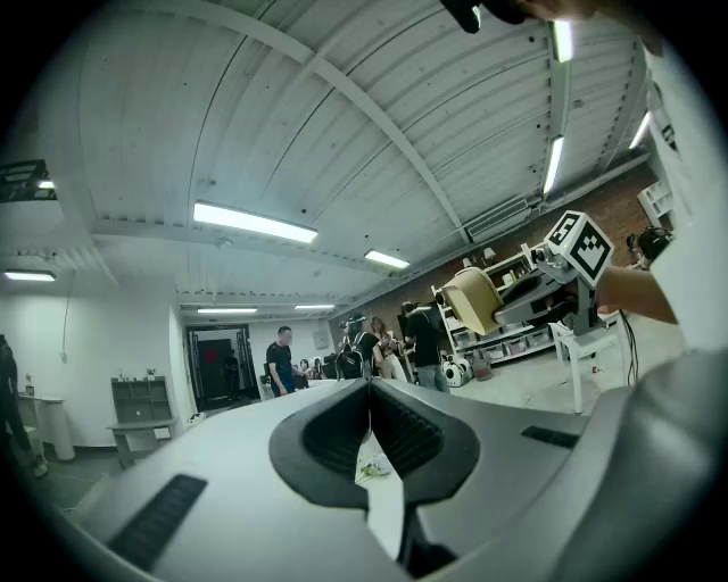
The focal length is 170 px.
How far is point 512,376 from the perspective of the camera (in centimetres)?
212.0

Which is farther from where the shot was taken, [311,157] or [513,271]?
[513,271]

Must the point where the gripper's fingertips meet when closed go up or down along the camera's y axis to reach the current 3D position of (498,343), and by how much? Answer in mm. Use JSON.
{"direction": "down", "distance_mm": 969}

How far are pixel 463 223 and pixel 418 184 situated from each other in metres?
1.66

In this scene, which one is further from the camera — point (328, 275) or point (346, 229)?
point (328, 275)

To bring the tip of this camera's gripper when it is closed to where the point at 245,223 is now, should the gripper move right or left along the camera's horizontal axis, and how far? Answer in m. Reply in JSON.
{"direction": "left", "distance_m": 1.117}

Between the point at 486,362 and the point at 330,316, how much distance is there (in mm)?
4552

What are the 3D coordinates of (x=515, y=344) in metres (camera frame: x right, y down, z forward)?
(2.787, 1.004, 2.525)

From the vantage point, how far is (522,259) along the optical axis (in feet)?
9.22

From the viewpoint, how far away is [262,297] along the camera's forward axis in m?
3.87

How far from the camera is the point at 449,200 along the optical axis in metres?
2.38

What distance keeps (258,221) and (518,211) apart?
4222mm

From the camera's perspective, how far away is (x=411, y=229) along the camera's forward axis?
2955mm

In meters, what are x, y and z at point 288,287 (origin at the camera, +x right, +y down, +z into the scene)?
(-1.867, -0.104, 3.904)

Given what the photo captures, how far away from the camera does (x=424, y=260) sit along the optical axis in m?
4.40

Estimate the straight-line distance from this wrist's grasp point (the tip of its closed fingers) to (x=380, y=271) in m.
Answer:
4.08

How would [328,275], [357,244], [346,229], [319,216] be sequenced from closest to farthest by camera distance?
[319,216] < [346,229] < [357,244] < [328,275]

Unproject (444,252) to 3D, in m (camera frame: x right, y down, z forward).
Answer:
(2.060, -1.019, 4.253)

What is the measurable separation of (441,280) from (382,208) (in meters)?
2.60

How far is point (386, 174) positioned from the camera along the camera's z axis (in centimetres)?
176.0

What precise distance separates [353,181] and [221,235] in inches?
70.32

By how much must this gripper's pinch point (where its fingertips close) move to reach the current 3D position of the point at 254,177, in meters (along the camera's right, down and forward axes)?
(-1.106, -1.170, 1.216)

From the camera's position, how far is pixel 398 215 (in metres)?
2.53

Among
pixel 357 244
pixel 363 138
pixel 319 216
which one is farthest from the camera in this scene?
pixel 357 244

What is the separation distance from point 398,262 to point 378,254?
668mm

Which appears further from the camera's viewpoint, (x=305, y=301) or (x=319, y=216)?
(x=305, y=301)

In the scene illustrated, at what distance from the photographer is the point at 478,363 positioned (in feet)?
8.93
